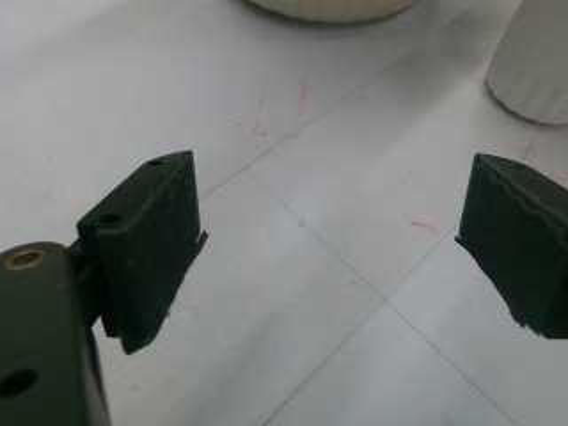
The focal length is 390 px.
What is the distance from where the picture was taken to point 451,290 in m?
0.162

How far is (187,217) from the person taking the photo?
0.106 meters

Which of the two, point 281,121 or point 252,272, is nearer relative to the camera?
point 252,272

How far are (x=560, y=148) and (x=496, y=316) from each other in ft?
0.359

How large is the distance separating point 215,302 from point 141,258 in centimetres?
8.6

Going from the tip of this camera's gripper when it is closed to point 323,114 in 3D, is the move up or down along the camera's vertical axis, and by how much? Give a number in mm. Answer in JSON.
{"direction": "up", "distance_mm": 50}

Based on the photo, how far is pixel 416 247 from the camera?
0.173 metres

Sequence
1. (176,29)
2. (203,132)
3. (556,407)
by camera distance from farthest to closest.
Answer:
(176,29) > (203,132) > (556,407)

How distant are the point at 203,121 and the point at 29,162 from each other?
0.087 meters

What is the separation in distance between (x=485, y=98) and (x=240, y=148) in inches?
5.74

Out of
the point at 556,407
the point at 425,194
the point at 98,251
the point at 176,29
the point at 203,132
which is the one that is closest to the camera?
the point at 98,251

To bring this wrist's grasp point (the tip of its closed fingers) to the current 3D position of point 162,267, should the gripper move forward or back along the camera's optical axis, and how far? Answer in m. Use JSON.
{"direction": "back", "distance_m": 0.018}

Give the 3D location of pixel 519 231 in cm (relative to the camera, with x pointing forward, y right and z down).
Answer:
(8.4, 5.3, 0.4)

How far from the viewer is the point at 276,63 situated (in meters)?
0.234

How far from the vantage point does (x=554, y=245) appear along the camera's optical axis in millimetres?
73

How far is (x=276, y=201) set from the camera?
0.186m

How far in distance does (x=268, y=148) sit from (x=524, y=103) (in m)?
0.139

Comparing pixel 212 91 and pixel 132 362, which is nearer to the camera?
pixel 132 362

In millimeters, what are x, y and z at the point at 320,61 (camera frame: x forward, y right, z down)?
(235, 23, -93)

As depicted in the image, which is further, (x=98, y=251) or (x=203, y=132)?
(x=203, y=132)

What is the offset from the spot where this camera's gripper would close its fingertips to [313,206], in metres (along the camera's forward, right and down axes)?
(0.077, 0.003, 0.002)

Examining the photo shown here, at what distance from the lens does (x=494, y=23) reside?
25.2 centimetres

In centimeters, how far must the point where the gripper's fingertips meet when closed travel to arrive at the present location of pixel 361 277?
7.1

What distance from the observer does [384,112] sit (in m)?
0.214

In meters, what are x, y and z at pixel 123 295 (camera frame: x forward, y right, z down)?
(0.079, -0.032, 0.017)

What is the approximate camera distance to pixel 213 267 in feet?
0.555

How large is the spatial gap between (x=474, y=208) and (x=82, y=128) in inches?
7.70
